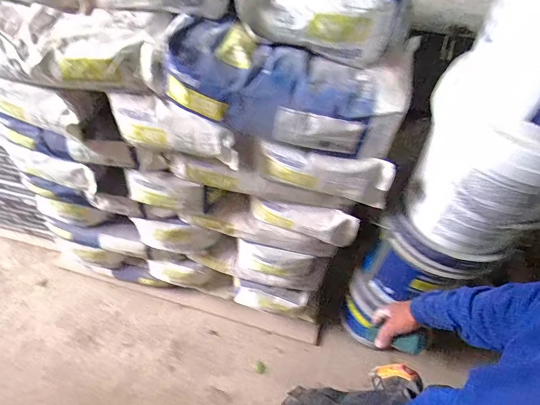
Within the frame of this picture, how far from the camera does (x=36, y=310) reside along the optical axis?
1486 mm

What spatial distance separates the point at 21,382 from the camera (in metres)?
1.33

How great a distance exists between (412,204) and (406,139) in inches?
7.07

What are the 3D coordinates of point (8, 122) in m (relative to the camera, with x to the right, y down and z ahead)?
(-0.654, -0.201, 0.953)

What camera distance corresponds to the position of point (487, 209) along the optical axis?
707mm

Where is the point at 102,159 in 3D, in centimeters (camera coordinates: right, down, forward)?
(-43.0, -11.0, 97.4)

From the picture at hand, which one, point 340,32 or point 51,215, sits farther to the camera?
point 51,215

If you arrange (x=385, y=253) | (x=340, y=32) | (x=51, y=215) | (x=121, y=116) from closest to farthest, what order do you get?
(x=340, y=32), (x=121, y=116), (x=385, y=253), (x=51, y=215)

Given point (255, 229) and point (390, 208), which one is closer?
point (390, 208)

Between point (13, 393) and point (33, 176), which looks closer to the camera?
point (33, 176)

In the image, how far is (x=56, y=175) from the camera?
1052 millimetres

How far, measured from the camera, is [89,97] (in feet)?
3.00

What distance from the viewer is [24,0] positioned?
0.81 m

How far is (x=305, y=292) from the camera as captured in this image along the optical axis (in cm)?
129.6

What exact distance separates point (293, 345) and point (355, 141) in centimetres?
98.6

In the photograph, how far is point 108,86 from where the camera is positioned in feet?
2.57

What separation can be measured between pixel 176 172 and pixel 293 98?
0.39 metres

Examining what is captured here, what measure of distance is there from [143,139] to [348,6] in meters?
0.51

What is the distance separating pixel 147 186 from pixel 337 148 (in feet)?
1.74

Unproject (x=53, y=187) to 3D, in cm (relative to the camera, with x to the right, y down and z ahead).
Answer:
(-63.3, -4.5, 111.4)

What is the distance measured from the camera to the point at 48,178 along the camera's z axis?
42.32 inches

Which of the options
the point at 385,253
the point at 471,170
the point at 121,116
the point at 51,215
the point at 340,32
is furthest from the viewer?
the point at 51,215

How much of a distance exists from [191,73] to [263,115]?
15.5cm
